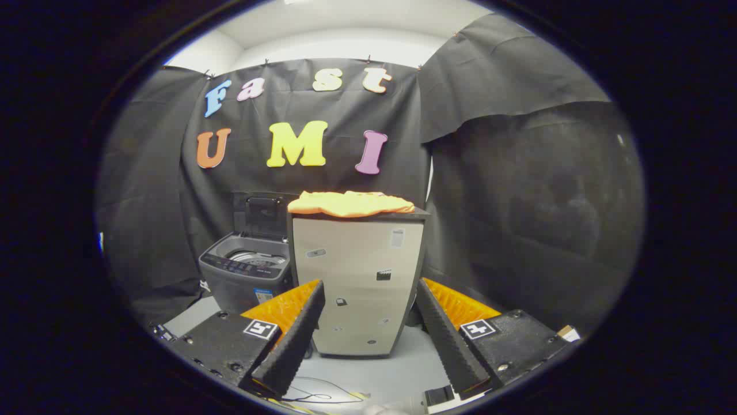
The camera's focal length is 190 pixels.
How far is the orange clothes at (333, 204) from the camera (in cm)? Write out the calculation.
Real size: about 34.1 cm
Edges: (288, 204), (413, 204)
Size in pixels = 413 - 288 = 125 px
Distance = focal length * real size / size in pixels = 190 * 34.1 / 125 = 51.8 cm
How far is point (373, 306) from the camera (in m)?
0.504
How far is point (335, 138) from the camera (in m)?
0.983
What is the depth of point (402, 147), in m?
1.018
